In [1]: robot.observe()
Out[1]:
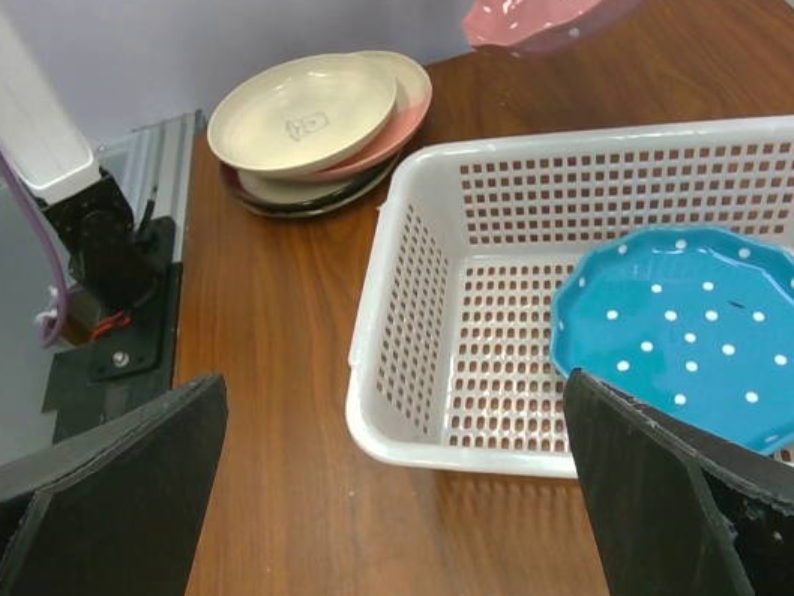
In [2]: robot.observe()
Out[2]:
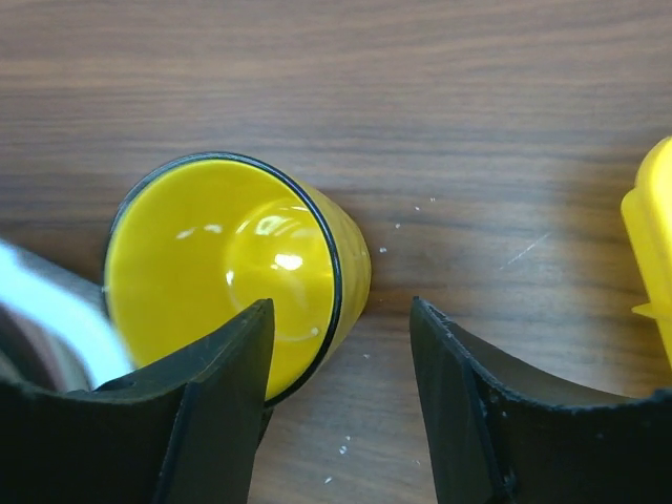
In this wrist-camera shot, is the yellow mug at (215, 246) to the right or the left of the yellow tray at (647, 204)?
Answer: Left
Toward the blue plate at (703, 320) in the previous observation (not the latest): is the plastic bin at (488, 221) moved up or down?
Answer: Down
